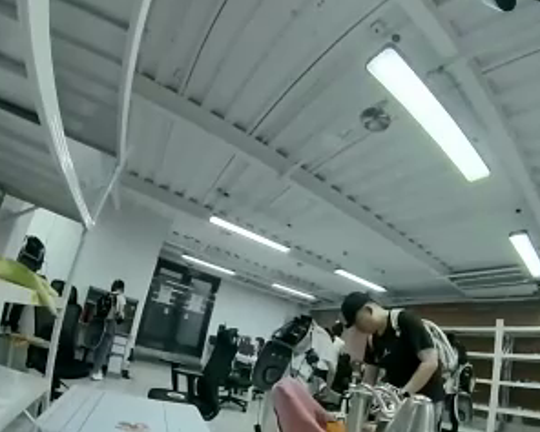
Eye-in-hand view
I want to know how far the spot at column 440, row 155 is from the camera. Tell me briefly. About 2.2 m from the camera.
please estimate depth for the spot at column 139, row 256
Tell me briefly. Estimated at 4.9 m.
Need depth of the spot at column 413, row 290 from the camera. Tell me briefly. Estimated at 4.6 m.
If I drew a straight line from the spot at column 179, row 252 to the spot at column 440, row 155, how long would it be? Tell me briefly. Around 4.5 m.
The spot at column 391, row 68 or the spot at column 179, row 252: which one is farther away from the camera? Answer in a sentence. The farther one is the spot at column 179, row 252.
